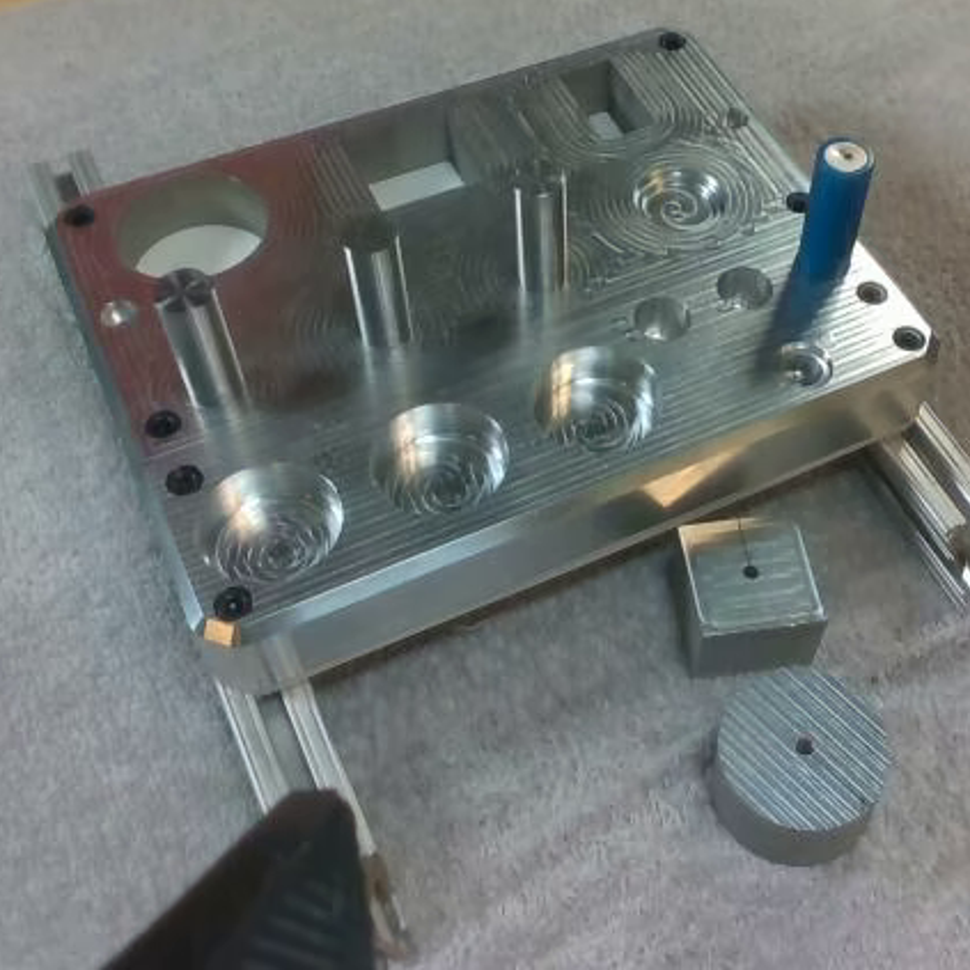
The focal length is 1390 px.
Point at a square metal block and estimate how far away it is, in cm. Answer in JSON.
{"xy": [753, 615], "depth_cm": 42.1}
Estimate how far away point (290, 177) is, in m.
0.482
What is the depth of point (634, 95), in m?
0.514
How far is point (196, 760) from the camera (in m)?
0.418
